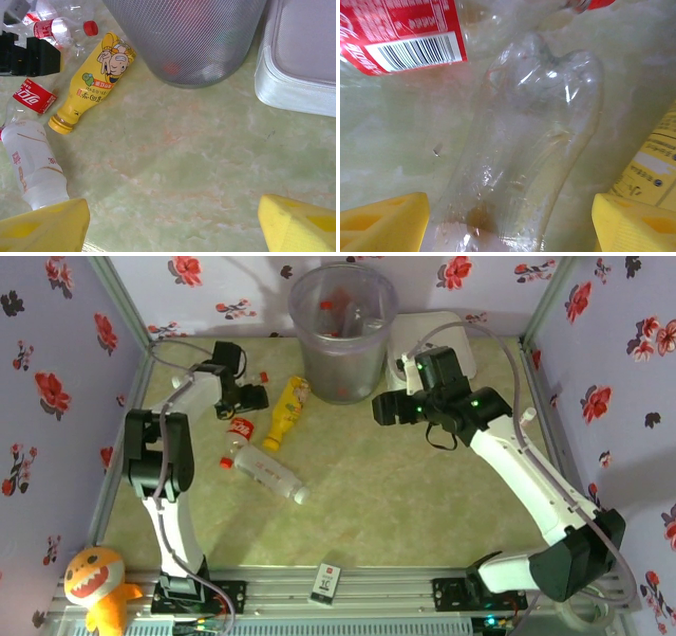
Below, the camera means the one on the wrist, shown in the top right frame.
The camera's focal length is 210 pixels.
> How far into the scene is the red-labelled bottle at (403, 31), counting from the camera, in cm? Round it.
7 cm
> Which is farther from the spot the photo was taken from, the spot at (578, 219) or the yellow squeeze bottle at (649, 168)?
the spot at (578, 219)
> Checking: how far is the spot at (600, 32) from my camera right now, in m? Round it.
0.14 m
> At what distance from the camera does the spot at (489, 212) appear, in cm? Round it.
14 cm
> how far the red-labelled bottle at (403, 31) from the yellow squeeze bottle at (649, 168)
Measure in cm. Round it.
13 cm
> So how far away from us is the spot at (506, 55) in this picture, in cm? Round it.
13 cm
